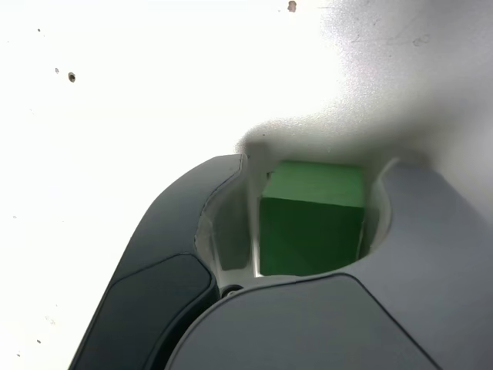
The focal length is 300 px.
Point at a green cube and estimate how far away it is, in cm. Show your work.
Location: (310, 218)
Opposite edges: (259, 218), (363, 218)
Size in the image = 363 - 259 = 104 px
Actual size ≈ 3.8 cm
Depth = focal length × actual size / size in the image = 300 × 3.8 / 104 = 11.0 cm
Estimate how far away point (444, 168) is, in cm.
12.8
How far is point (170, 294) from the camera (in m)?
0.07
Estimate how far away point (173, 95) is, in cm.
14.9
